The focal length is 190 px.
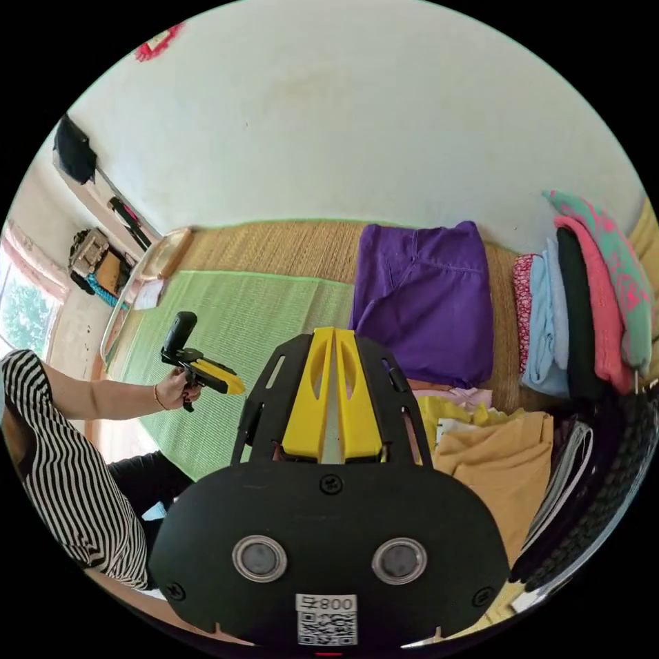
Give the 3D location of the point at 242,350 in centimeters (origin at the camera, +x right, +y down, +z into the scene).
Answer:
(-22.2, 5.1, 46.2)

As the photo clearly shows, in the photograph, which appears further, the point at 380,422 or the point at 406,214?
the point at 406,214

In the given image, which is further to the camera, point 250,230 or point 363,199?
point 250,230

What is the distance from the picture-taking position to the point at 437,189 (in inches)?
14.70

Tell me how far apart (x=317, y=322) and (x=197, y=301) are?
47.2 cm

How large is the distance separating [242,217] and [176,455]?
35.21 inches

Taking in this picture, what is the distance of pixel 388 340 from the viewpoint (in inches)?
13.13

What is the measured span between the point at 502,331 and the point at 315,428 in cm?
49.3

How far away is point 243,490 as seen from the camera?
0.040 metres

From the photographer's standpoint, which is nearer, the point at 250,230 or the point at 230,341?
the point at 230,341

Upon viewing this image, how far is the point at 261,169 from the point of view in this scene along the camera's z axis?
46.3cm

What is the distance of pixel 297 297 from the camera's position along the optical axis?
48.2cm

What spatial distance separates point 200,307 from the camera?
1.870 feet

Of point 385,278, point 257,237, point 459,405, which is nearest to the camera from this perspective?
point 459,405

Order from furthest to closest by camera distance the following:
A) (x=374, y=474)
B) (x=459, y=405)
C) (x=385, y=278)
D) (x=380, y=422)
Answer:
(x=385, y=278) > (x=459, y=405) > (x=380, y=422) > (x=374, y=474)

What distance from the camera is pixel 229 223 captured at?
0.736 m

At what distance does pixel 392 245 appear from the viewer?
1.334 feet

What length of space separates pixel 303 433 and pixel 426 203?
0.596 m

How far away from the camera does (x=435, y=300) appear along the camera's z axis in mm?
340

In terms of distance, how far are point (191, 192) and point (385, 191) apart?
2.589 feet

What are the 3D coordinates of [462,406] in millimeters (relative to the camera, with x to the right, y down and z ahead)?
(245, 140, 287)

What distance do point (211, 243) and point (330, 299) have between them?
0.657 meters

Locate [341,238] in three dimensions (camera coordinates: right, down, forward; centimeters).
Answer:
(3.4, -26.7, 53.2)
